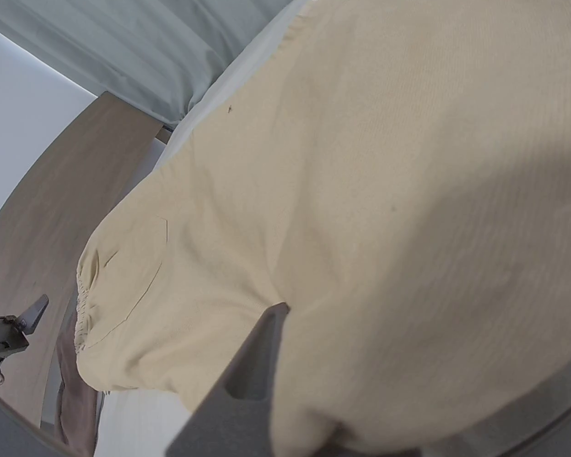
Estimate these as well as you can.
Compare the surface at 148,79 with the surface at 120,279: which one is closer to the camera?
surface at 120,279
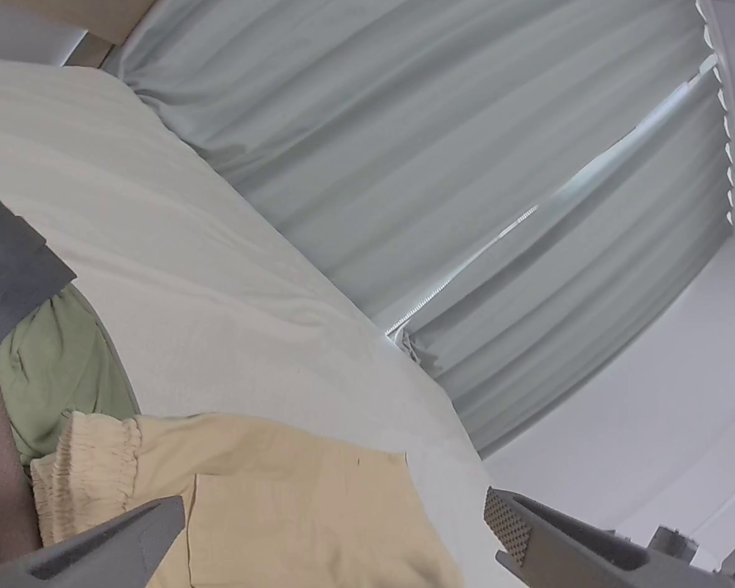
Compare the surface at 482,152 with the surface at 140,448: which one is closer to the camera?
surface at 140,448
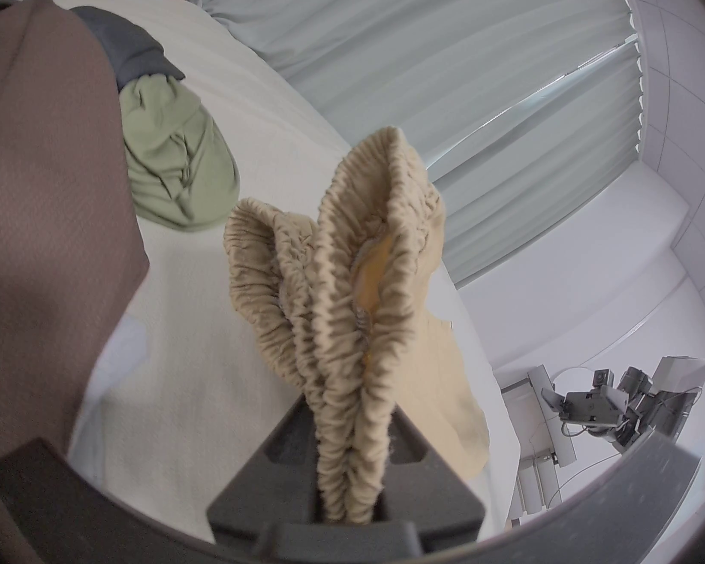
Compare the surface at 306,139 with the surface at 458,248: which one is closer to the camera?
surface at 306,139
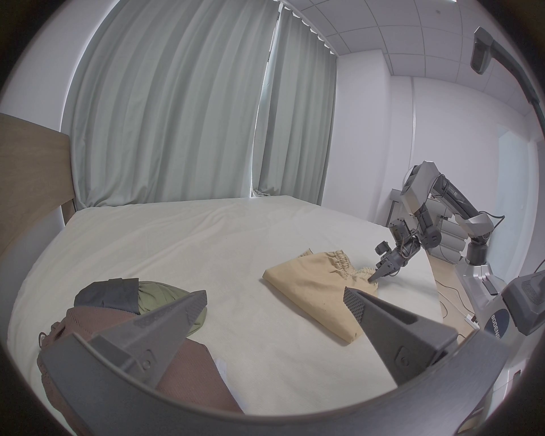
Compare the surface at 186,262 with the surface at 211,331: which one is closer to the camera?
surface at 211,331
